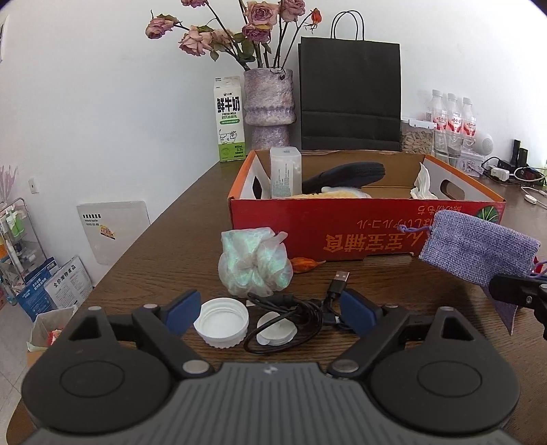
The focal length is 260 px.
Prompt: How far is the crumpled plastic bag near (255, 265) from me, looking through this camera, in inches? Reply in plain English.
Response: The camera is separated from the crumpled plastic bag near (255, 265) by 7.6 in.

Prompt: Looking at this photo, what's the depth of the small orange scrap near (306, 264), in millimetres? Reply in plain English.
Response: The estimated depth of the small orange scrap near (306, 264) from the camera is 244 mm.

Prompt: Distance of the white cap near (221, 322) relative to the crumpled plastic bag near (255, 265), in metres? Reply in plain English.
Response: The direct distance between the crumpled plastic bag near (255, 265) and the white cap near (221, 322) works out to 0.050 m.

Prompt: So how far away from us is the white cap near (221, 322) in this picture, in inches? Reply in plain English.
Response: The white cap near (221, 322) is at a depth of 7.0 in.

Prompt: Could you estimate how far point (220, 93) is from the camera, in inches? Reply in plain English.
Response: The z-distance from the camera to point (220, 93) is 23.2 in.

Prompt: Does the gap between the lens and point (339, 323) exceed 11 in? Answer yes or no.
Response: no

